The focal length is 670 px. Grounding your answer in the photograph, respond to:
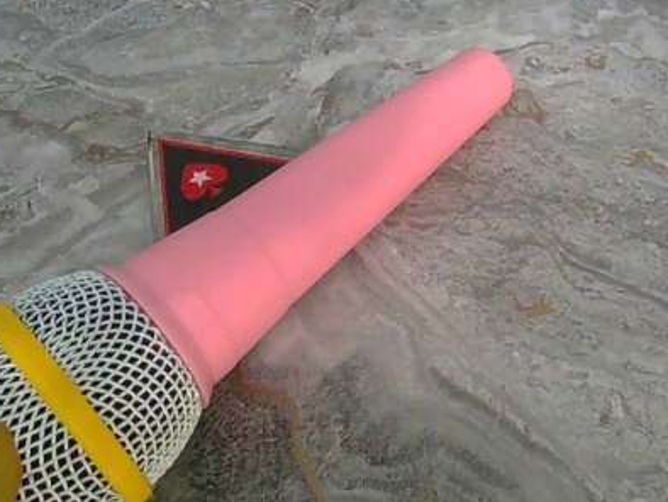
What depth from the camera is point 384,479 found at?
0.497 feet

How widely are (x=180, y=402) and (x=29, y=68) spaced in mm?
181

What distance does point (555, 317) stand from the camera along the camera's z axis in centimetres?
17.1

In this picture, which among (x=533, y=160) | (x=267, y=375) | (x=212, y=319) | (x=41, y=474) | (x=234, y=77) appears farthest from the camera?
(x=234, y=77)

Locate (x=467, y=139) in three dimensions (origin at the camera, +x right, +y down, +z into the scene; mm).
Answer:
(39, -33, 194)

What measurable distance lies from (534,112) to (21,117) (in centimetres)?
18.1

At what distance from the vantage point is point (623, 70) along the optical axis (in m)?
0.220

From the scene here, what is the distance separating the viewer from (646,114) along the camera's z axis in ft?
0.681

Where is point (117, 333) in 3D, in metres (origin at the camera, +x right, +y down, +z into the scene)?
(-0.042, 0.016, 0.129)

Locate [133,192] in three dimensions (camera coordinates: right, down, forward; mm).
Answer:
(-64, -19, 211)

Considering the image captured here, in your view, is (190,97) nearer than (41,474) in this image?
No

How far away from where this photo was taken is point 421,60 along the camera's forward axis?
0.766 feet

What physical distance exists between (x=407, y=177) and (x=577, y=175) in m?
0.058

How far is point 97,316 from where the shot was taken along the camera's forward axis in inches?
5.10

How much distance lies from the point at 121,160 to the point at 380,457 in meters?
0.130

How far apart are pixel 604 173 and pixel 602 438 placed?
8.1cm

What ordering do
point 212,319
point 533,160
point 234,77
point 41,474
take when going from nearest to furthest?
point 41,474 < point 212,319 < point 533,160 < point 234,77

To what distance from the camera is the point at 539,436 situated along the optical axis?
0.154 m

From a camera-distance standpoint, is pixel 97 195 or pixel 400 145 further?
pixel 97 195

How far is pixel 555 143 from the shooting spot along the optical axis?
20.5 cm

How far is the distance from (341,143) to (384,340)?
0.169 feet

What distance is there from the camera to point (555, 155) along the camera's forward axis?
0.663ft

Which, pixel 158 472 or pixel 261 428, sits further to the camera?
pixel 261 428
